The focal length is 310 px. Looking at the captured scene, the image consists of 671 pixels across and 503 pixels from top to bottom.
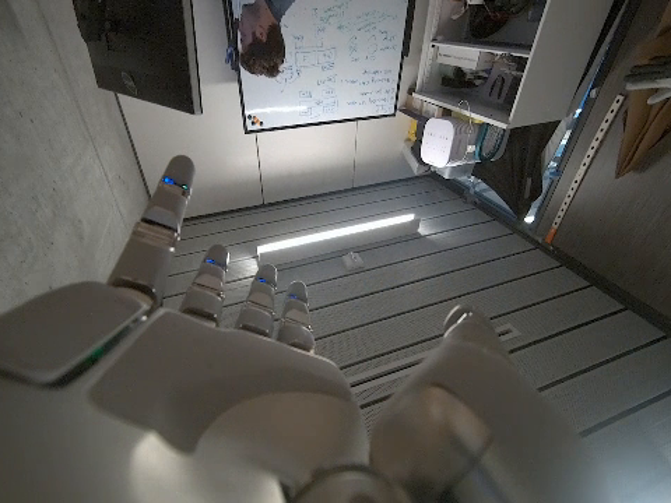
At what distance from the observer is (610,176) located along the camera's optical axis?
6.479ft

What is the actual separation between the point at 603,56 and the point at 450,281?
1.44m

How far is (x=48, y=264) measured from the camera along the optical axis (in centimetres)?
85.3

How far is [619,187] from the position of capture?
1.94 meters

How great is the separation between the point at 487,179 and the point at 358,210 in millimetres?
1039

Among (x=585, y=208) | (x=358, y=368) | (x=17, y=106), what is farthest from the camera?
(x=585, y=208)

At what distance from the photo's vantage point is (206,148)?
234.0 centimetres

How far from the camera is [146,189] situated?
2.30 metres

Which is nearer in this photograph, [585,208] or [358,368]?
[358,368]

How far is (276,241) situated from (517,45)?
6.376ft

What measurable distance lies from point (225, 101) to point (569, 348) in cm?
258.3

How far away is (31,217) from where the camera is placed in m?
0.82

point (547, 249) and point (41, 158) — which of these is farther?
point (547, 249)

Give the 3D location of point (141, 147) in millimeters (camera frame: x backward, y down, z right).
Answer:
(-2158, -699, -1416)

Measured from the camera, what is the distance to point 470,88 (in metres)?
2.41

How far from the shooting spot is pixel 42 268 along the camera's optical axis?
0.82m

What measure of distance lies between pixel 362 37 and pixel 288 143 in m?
0.86

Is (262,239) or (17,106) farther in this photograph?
(262,239)

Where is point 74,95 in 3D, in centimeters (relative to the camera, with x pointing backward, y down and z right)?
(-129.8, -64.0, -116.3)

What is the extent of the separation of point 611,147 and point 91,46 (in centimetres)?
258.7

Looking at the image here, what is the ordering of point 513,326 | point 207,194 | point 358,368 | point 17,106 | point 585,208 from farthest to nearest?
point 207,194 > point 585,208 > point 513,326 > point 358,368 > point 17,106

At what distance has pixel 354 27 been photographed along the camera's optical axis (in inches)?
80.87

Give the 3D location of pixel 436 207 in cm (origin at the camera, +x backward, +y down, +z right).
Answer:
(-280.8, -35.2, 87.0)
